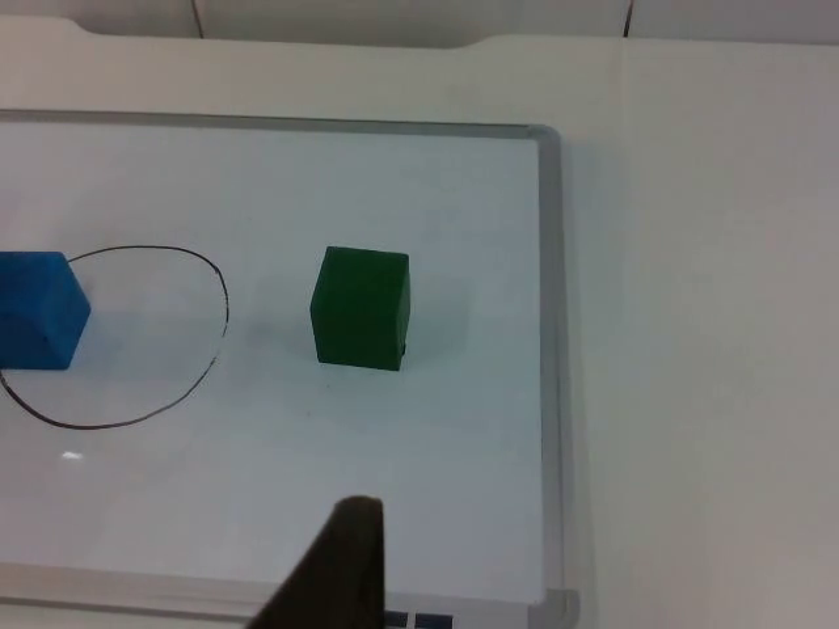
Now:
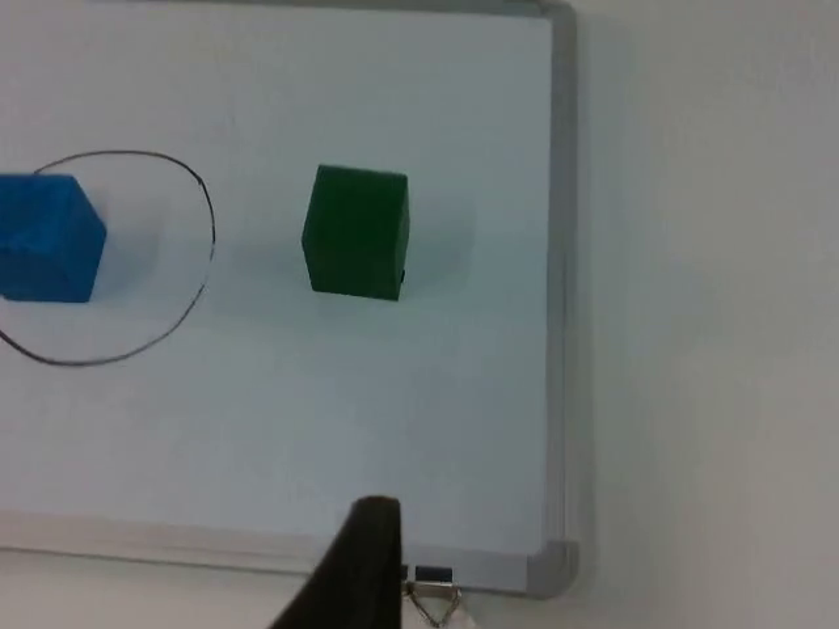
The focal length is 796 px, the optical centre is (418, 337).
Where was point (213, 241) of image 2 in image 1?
[226, 320]
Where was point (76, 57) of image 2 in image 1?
[108, 169]
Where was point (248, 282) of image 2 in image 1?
[257, 355]
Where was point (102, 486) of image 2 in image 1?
[106, 541]
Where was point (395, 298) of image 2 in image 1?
[396, 369]
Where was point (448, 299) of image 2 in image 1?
[447, 370]
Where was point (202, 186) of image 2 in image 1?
[218, 274]
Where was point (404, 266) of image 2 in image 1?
[405, 340]
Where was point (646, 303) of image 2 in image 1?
[633, 375]
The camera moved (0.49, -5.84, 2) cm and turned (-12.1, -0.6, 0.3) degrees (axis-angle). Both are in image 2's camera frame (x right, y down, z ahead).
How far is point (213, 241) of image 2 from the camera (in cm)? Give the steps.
Same point in image 1: (226, 320)
Lens distortion: small
With the camera's turn undone = (226, 320) rotated by (12.1, 0.6, -0.3) degrees = (229, 150)
Shift in y = 150 − 241 = -91 px
Pixels from centre = 150 − 337 = -187 px
Depth = (focal length × move down − pixels from centre × move ahead) / shift = (796 × (-5.84) − (-187) × 2) / (-91) = (-4648.64 − (-374)) / (-91) = -4274.64 / (-91) = 47.0 cm
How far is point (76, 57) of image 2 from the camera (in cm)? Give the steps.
Same point in image 1: (108, 169)
Lens distortion: small
With the camera's turn undone = (108, 169) rotated by (12.1, 0.6, -0.3) degrees = (95, -15)
Shift in y = -15 − 57 = -72 px
Pixels from centre = -15 − 337 = -352 px
Depth = (focal length × move down − pixels from centre × move ahead) / shift = (796 × (-5.84) − (-352) × 2) / (-72) = (-4648.64 − (-704)) / (-72) = -3944.64 / (-72) = 54.8 cm
